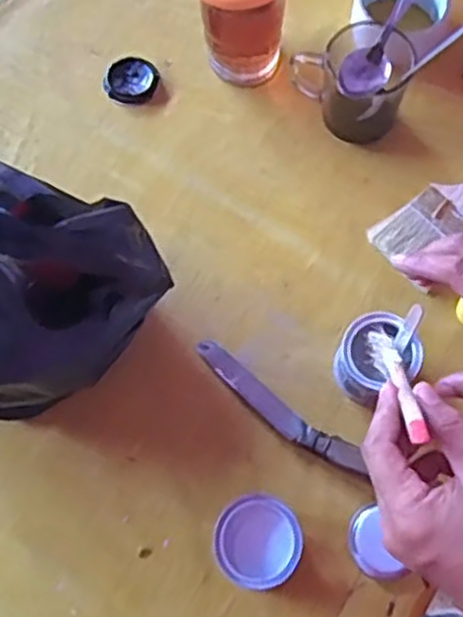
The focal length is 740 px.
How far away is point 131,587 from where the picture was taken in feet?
1.763

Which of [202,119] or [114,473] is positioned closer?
[114,473]

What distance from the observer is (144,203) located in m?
0.633

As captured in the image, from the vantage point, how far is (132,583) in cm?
53.8

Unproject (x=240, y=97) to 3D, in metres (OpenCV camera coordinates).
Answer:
(0.008, -0.190, 0.655)

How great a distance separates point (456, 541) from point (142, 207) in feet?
1.234

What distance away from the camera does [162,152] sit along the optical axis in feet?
2.120

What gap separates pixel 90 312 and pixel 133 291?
2.8 centimetres

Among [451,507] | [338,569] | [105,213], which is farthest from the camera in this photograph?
[338,569]

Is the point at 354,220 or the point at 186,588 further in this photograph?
the point at 354,220

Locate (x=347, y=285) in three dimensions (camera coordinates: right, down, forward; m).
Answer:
(0.095, -0.019, 0.604)

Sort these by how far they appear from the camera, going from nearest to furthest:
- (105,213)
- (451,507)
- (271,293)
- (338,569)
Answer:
(451,507), (105,213), (338,569), (271,293)

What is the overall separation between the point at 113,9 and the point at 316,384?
40.7cm

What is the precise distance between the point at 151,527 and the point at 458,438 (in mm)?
245

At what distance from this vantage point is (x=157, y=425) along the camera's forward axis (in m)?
0.570

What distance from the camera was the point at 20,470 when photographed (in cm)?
56.2

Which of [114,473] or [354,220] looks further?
[354,220]

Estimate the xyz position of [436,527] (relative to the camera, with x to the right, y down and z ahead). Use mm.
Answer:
(106, 113, 386)

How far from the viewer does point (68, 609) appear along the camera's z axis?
0.534 metres

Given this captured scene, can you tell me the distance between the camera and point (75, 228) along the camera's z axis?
16.16 inches

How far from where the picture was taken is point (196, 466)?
0.562 m

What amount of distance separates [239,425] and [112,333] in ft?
0.514

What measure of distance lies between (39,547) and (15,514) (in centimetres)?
3.0
